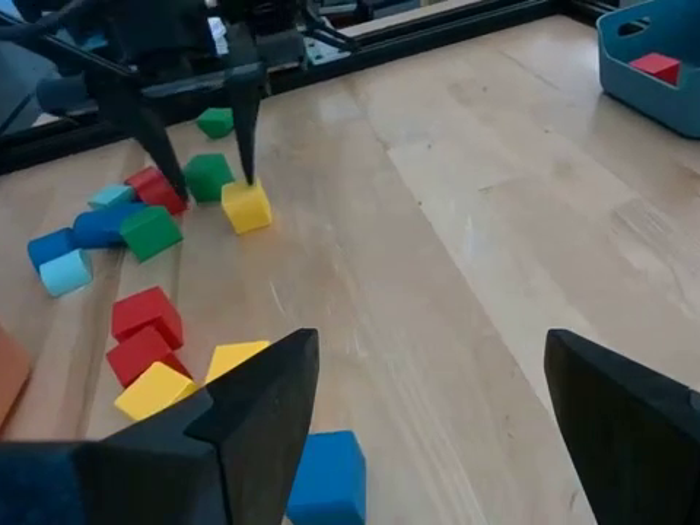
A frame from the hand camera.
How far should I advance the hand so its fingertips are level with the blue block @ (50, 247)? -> 25.7 cm
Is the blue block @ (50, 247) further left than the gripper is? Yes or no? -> Yes
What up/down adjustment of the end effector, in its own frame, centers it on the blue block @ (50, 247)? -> Down: 6.3 cm
